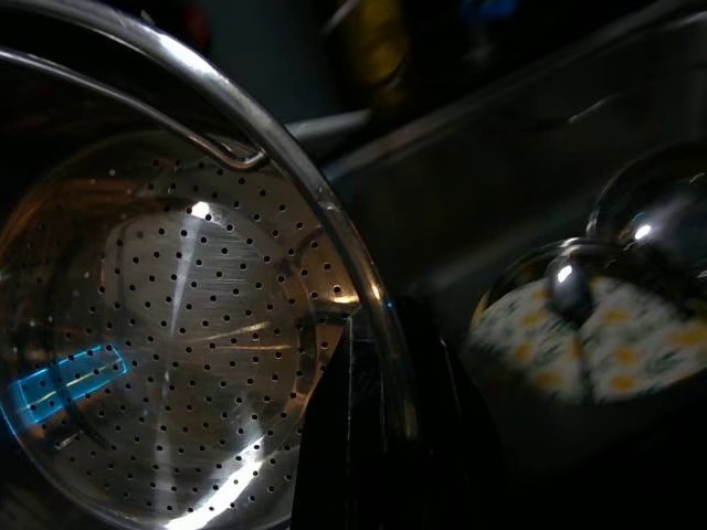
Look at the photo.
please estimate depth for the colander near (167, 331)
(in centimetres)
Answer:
15.1cm
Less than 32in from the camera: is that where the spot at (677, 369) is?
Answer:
yes
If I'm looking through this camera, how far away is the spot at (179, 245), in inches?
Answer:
5.7in
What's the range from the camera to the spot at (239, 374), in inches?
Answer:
5.9in
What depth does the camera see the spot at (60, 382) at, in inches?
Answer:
6.3in
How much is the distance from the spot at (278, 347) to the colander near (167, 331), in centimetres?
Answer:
3.9cm
